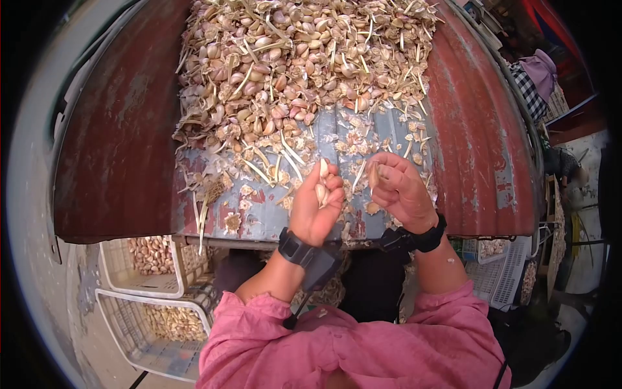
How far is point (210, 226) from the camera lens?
333 millimetres

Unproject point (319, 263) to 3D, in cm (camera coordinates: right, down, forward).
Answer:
(1.0, 9.1, 25.0)

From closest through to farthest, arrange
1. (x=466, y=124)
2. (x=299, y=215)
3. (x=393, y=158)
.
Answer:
1. (x=393, y=158)
2. (x=299, y=215)
3. (x=466, y=124)

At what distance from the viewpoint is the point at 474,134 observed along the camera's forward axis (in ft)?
0.946

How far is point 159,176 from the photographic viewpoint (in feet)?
0.930

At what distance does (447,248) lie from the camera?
0.244m

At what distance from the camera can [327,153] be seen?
0.391 m

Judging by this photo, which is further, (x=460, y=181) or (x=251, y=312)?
(x=460, y=181)

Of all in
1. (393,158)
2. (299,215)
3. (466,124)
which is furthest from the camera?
(466,124)

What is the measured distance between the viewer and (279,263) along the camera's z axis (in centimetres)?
27.1

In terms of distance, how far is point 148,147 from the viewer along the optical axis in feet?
0.789

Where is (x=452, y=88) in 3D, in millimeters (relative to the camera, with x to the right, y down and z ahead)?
(329, -247, 329)

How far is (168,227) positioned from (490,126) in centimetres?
63.8

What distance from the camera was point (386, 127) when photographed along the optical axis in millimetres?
432

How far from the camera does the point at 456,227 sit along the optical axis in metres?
0.333

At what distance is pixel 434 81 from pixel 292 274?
553 millimetres

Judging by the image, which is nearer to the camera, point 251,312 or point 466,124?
point 251,312

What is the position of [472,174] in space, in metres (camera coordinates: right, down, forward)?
(0.322, -0.040, 0.300)

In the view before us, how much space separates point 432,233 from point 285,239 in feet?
0.701

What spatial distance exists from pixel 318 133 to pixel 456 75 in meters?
0.365

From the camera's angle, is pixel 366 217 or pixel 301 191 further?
pixel 366 217

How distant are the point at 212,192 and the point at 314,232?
19.8 centimetres

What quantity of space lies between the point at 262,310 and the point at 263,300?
0.017 m
